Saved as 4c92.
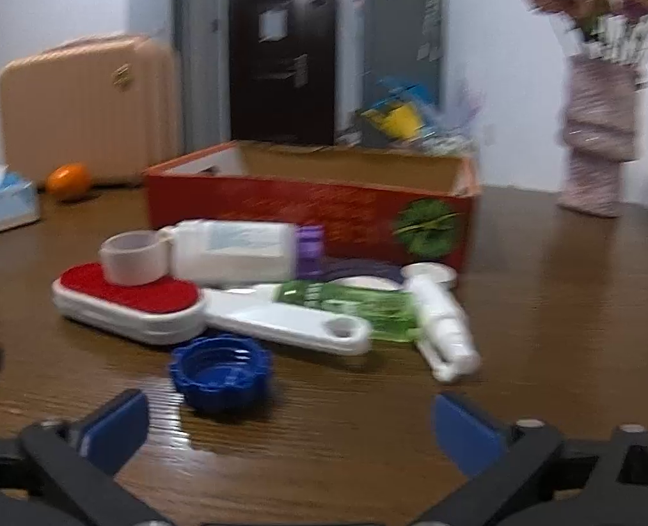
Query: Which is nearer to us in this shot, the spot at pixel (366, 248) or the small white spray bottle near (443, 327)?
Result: the small white spray bottle near (443, 327)
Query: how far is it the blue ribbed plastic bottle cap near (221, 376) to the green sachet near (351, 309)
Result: 9.2 centimeters
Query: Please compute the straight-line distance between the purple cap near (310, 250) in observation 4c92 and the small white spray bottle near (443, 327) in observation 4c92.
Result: 10.5 centimeters
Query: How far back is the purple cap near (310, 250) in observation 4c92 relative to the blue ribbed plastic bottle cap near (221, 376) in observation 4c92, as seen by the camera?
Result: 9.0 centimeters
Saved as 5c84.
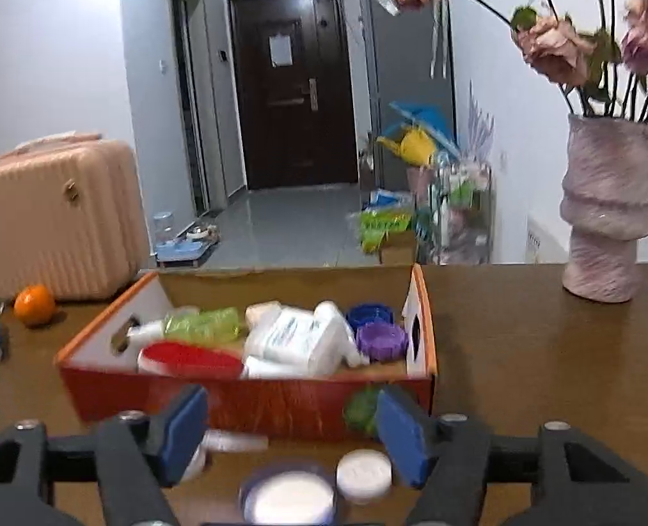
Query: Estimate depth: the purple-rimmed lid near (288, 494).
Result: 30.0 centimeters
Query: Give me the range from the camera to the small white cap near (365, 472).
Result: 31.1 centimeters
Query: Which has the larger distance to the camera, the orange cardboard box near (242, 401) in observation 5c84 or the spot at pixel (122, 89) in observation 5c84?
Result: the spot at pixel (122, 89) in observation 5c84
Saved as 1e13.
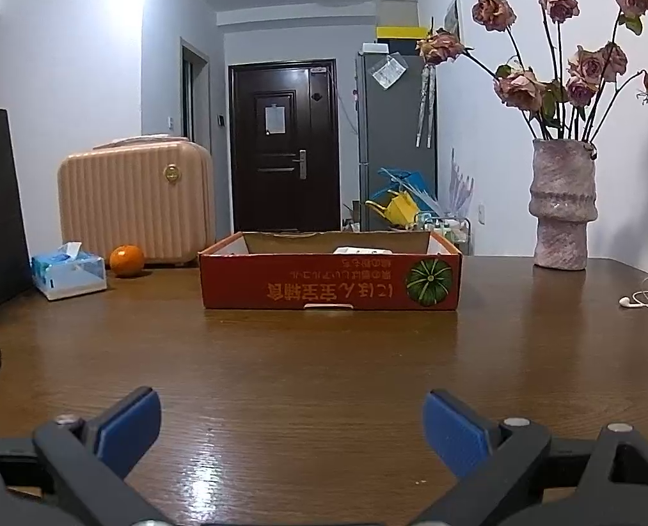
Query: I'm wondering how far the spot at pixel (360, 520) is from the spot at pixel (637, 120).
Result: 92.6 centimeters
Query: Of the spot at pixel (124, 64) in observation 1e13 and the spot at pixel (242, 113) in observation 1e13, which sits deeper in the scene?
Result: the spot at pixel (242, 113) in observation 1e13
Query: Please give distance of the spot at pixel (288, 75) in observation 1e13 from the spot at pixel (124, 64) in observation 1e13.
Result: 231.1 centimeters
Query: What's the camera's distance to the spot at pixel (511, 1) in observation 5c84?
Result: 136.8 centimeters
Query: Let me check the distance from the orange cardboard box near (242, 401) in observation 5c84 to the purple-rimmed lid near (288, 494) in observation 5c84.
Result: 8.0 centimeters
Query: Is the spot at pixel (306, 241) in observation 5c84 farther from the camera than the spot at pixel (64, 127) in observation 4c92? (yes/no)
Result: yes
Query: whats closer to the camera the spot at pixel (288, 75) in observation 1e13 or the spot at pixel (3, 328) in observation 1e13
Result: the spot at pixel (3, 328) in observation 1e13
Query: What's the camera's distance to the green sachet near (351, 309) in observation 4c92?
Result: 28.6 centimeters
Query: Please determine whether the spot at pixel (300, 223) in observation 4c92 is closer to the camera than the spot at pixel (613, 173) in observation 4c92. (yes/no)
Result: yes
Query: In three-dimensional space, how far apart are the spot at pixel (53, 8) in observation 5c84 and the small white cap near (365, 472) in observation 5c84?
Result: 320.3 centimeters
